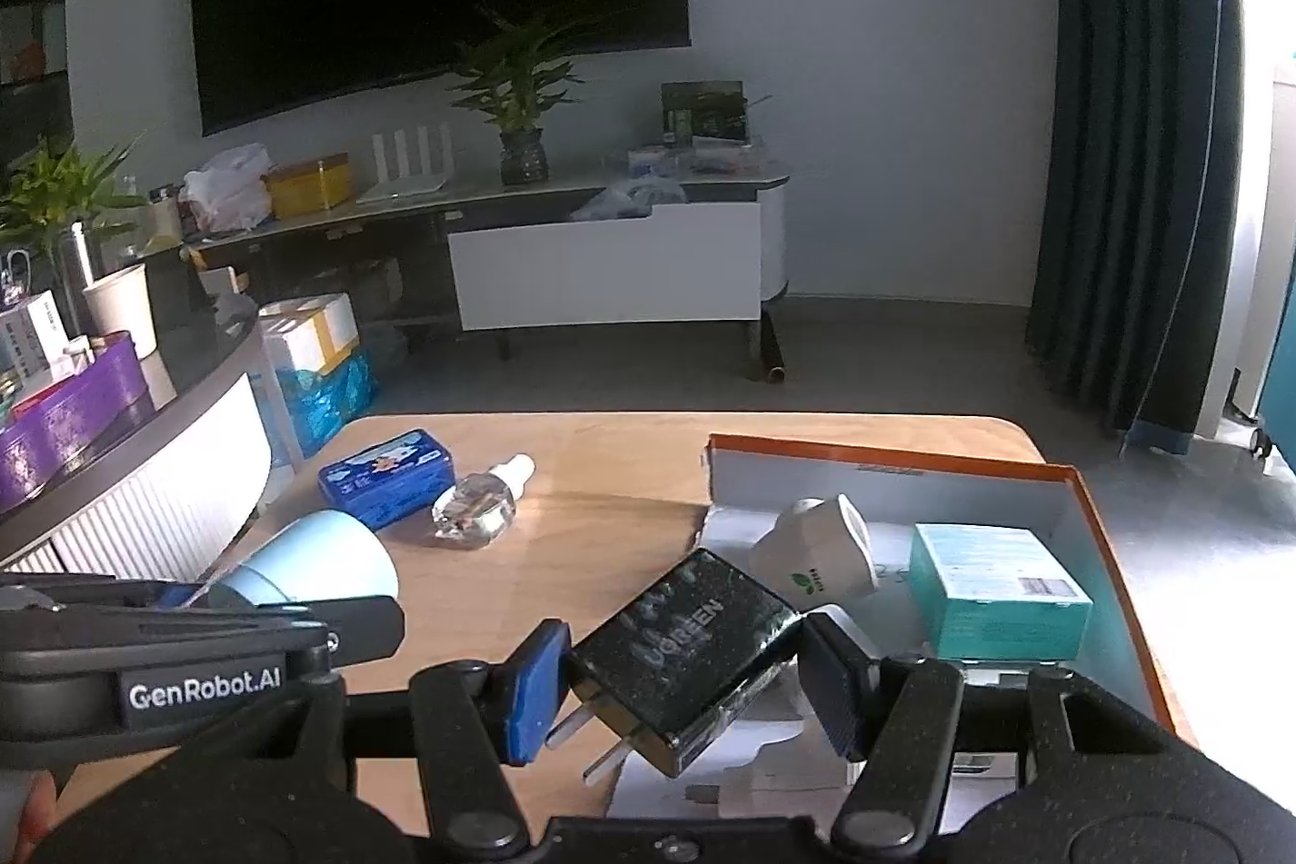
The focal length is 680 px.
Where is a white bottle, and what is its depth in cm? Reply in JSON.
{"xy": [476, 508], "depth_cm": 38.9}
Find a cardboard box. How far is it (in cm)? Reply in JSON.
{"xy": [310, 332], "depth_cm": 117.4}
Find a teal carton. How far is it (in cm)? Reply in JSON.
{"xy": [991, 594], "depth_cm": 25.3}
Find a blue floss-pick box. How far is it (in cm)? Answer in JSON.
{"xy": [395, 479], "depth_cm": 40.6}
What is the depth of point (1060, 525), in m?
0.355
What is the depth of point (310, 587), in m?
0.160
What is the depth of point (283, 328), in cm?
114.4
